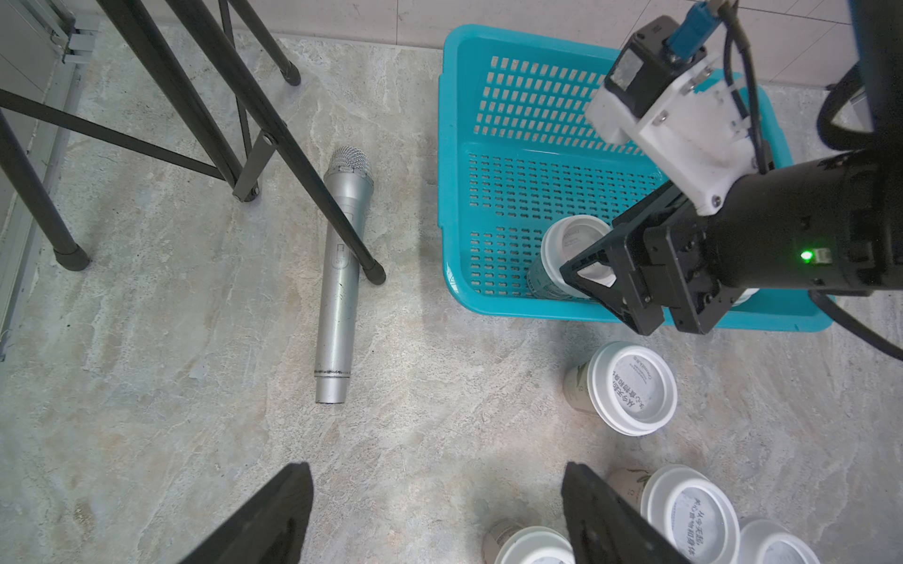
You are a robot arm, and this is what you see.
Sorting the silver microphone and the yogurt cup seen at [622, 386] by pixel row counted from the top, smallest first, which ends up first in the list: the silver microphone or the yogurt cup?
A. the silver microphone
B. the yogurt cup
A. the silver microphone
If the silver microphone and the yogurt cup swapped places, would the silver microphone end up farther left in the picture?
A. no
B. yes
A. no
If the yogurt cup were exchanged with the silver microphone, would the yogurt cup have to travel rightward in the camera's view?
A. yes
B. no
B. no
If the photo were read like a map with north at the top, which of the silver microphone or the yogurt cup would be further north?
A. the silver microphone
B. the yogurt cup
A. the silver microphone
